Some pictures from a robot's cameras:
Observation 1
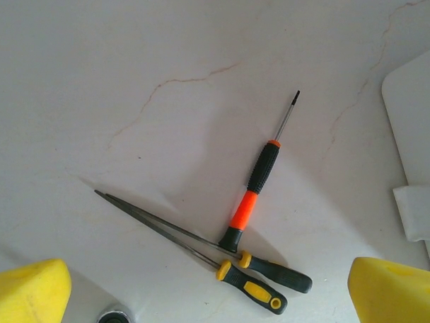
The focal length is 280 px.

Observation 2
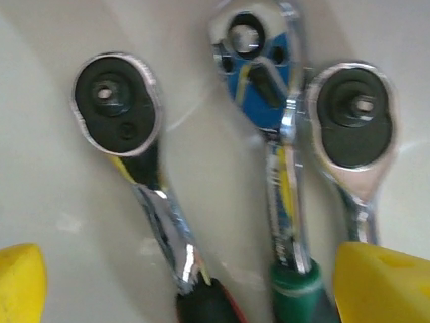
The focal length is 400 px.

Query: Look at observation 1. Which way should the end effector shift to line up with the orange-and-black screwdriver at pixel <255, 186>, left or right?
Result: Right.
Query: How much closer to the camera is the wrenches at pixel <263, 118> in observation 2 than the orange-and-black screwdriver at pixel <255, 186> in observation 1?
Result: 102 mm.
